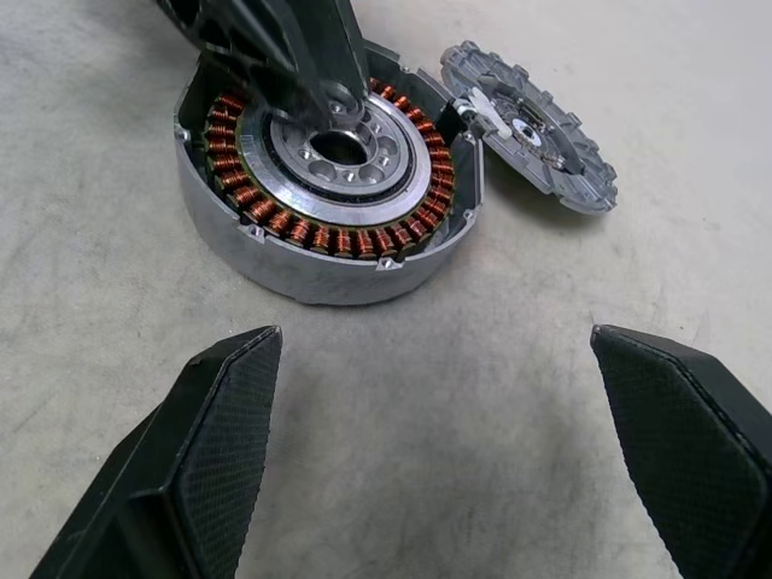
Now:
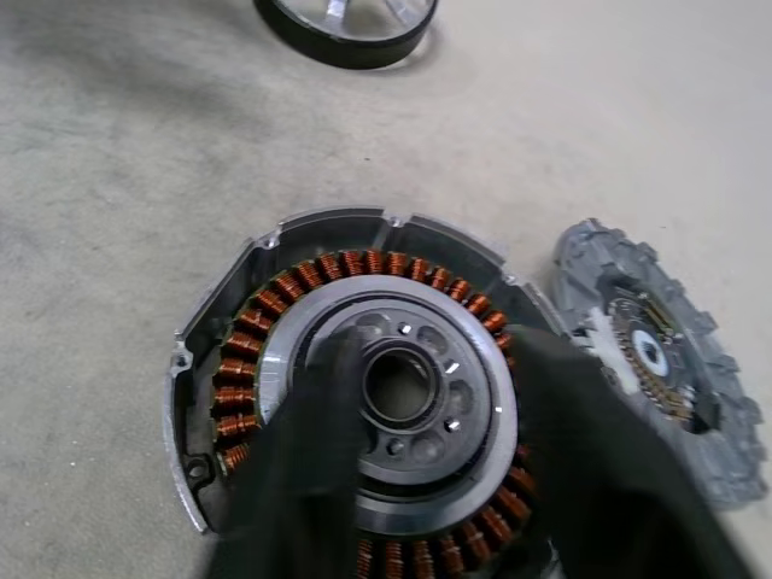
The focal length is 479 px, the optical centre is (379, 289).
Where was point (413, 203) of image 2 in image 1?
hidden
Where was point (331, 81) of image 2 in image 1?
out of view
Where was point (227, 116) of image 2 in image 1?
out of view
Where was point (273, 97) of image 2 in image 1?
out of view
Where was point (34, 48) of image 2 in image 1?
out of view
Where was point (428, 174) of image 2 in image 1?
hidden
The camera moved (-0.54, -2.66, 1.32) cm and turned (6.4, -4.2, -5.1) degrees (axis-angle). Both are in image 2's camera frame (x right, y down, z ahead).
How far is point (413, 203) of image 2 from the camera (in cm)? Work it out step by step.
Same point in image 1: hidden, so can't triangulate
Estimated depth ≈ 16.1 cm
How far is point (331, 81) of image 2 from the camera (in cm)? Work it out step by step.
Same point in image 1: out of view, so can't triangulate
Estimated depth ≈ 17.8 cm
